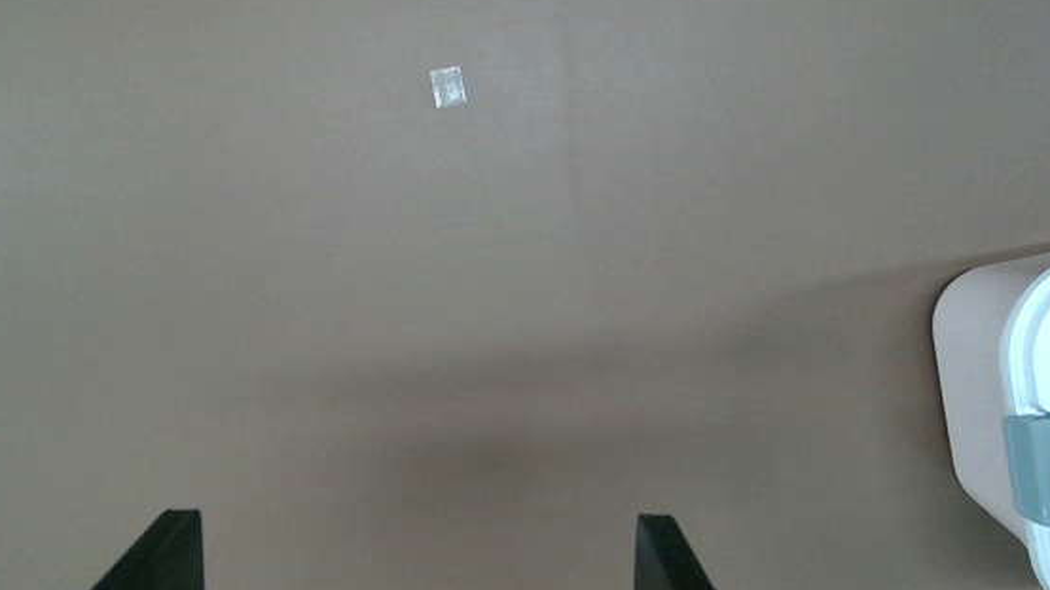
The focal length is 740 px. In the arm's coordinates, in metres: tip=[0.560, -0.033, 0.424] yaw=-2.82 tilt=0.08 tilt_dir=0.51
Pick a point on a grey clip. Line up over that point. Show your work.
Grey clip: at (1037, 439)
Going straight down, the gripper lands at: (499, 275)
Offset right in the image ≈ 0.316 m
Offset up in the image ≈ -0.080 m
Image right, in the arm's axes = (cos(yaw), sin(yaw)) = (cos(-2.82), sin(-2.82)) = (-0.949, -0.316)
Image up, in the arm's axes = (-sin(yaw), cos(yaw)) = (0.316, -0.949)
Move = offset right × image right + offset up × image up = 0.316 × (-0.949, -0.316) + (-0.080) × (0.316, -0.949) = (-0.325, -0.024) m
New position = tip + move = (0.560, -0.033) + (-0.325, -0.024) = (0.235, -0.057) m
Length of the move = √((-0.325)² + (-0.024)²) = 0.326 m
Lined up already (within 0.02 m)? 0.326 ≥ 0.02, so no
